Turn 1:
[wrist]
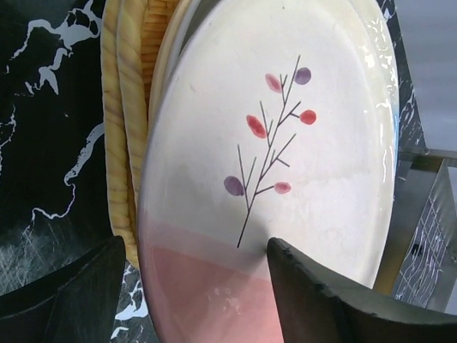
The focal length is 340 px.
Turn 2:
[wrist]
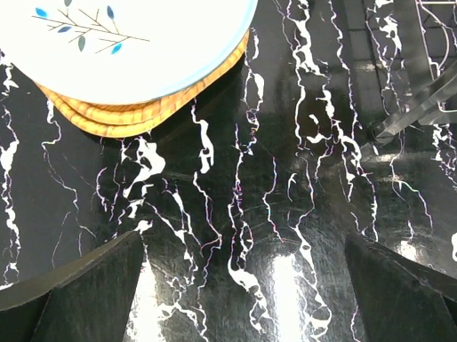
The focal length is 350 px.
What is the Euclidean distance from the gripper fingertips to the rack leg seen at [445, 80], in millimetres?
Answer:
~192 mm
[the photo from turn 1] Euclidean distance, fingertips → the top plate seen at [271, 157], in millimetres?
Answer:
~52 mm
